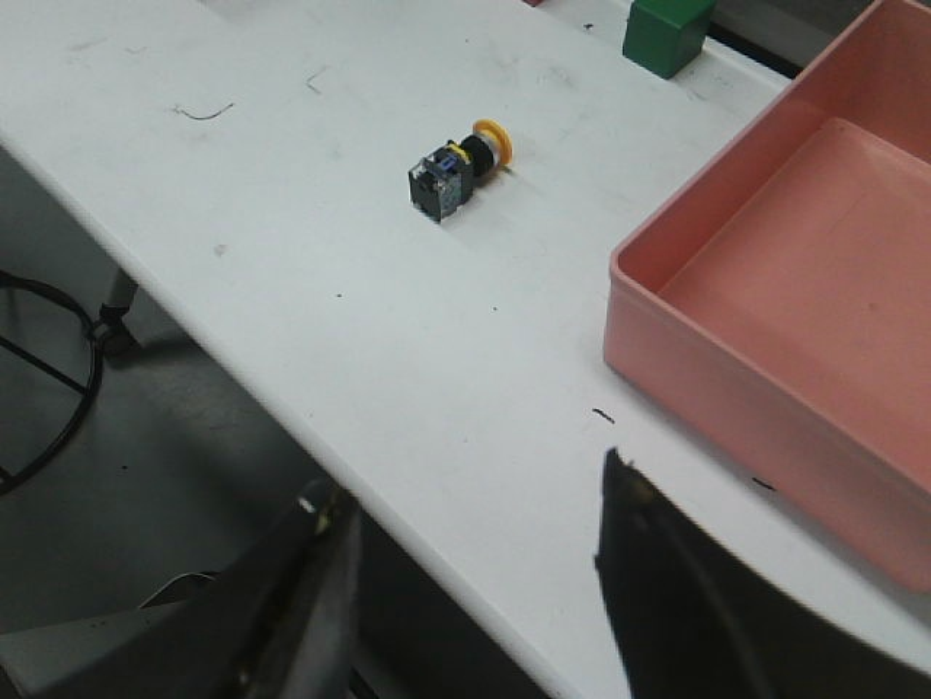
- lateral offset of the pink bin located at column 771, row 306 from the gripper fingers? In cm, please. Return JSON. Use signs: + is right.
- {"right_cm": 19.7}
- What distance is the pink bin from the camera at? In cm, please. Return JSON.
- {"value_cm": 47.1}
